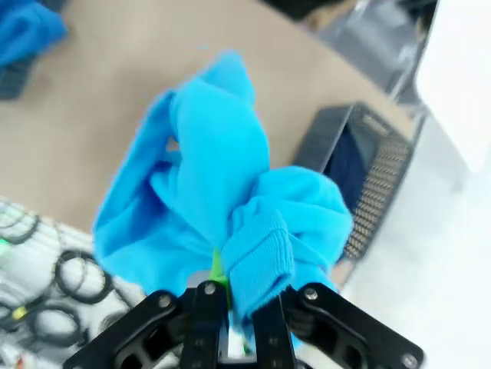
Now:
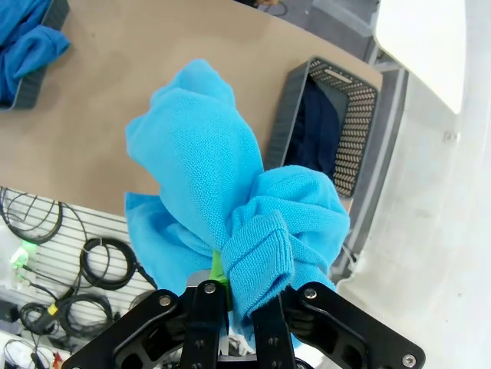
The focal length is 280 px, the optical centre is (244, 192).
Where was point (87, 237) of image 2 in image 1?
[62, 248]
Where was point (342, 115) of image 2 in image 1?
[368, 165]
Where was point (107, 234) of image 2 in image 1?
[86, 249]
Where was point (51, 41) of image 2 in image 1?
[43, 24]
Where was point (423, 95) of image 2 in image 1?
[437, 139]
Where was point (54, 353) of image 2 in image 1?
[19, 354]
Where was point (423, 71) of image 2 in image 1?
[454, 125]
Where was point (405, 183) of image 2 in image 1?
[402, 225]
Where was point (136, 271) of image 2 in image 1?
[112, 291]
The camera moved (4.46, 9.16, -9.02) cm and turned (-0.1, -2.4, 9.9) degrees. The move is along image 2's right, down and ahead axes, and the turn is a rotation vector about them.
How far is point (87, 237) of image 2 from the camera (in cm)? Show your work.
Match in image 1: (62, 248)
Lens distortion: too large to triangulate
Depth by eye ~ 74.0 cm
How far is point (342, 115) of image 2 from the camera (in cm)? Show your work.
Match in image 1: (368, 165)
Lens distortion: too large to triangulate
Depth by eye ~ 74.5 cm
